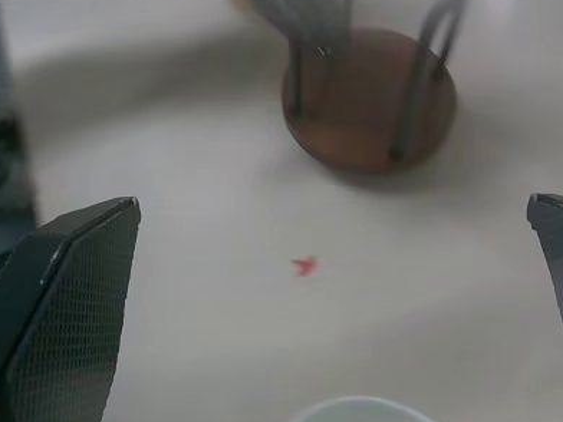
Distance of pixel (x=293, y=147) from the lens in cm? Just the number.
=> 34.4
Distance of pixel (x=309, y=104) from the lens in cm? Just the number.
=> 33.2
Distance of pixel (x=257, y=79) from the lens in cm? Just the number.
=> 37.1
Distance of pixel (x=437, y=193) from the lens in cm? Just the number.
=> 32.2
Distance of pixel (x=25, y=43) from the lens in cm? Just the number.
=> 40.8
